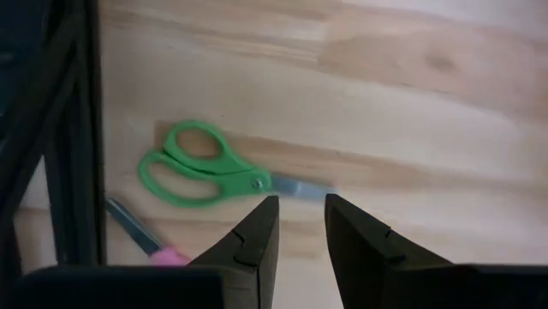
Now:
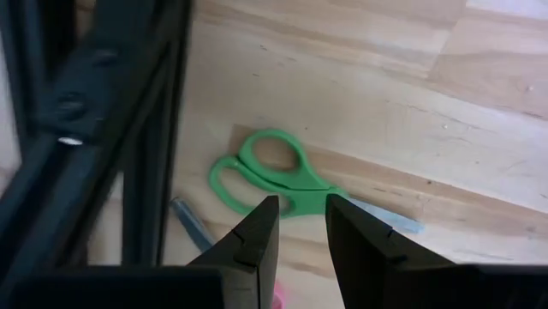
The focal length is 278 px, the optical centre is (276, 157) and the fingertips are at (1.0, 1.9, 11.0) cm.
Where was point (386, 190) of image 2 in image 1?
[302, 165]
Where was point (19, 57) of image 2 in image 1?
out of view
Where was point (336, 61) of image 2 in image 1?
[239, 54]
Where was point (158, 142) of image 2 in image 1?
[81, 144]
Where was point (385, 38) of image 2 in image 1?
[278, 31]
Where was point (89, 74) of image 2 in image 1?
out of view
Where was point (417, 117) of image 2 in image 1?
[315, 97]
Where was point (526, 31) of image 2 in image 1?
[384, 18]
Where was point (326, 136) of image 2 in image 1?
[242, 122]
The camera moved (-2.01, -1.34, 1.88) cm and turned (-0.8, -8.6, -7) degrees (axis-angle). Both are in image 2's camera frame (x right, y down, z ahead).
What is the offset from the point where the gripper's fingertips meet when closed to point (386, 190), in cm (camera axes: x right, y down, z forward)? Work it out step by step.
Same point in image 1: (302, 165)
Lens distortion: small
Without the rotation = (302, 165) rotated by (0.8, 8.6, 7) degrees = (344, 167)
Shift in x = 344 − 386 = -42 px
Pixels from centre = 344 − 276 = 68 px
Depth = (focal length × move right − pixels from centre × move ahead) / shift = (278 × (-2.01) − 68 × 1.88) / (-42) = (-558.78 − 127.84) / (-42) = -686.62 / (-42) = 16.3 cm
Right of the camera = (x − centre x) × depth / focal length = (386 − 276) × 16.3 / 278 = 6.4 cm
Down from the camera = (y − centre y) × depth / focal length = (190 − 157) × 16.3 / 278 = 1.9 cm
Offset = (right, down, depth) − fingertips = (6.4, 1.9, 16.3) − (1.0, 1.9, 11.0) = (5.4, 0.0, 5.3) cm
Would the fingertips close on that exact spot? no
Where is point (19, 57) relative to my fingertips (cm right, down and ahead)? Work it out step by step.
Same point in image 1: out of view, so can't triangulate
Estimated depth ≈ 12.7 cm
Right of the camera ≈ -11.9 cm
Down from the camera ≈ -4.6 cm
Offset = (right, down, depth) − fingertips = (-11.9, -4.6, 12.7) − (1.0, 1.9, 11.0) = (-12.9, -6.5, 1.7) cm
Would the fingertips close on that exact spot? no
